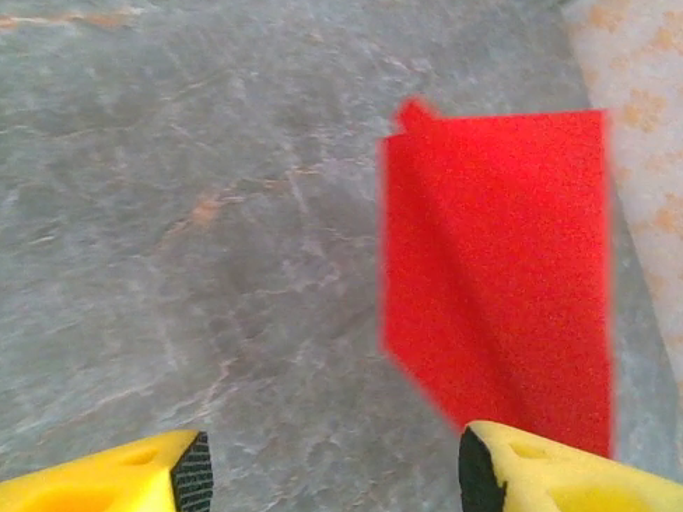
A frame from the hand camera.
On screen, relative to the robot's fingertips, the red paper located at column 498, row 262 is higher.
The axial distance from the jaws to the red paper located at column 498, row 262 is 12.4 centimeters.
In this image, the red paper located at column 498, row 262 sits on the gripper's right.
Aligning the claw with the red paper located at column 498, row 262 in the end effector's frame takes 6.6 centimeters right and 2.7 centimeters down.
